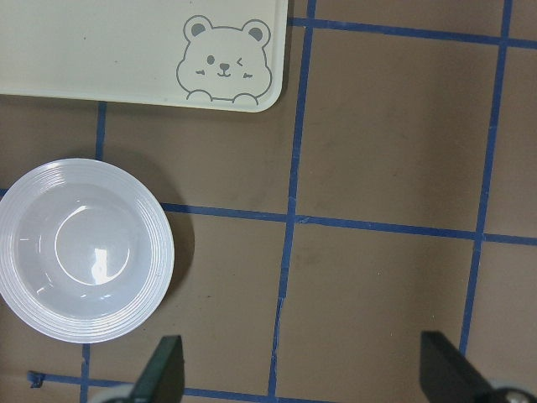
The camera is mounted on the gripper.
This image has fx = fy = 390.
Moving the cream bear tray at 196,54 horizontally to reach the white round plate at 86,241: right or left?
Left.

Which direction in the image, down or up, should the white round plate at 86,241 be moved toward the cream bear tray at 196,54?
Up.

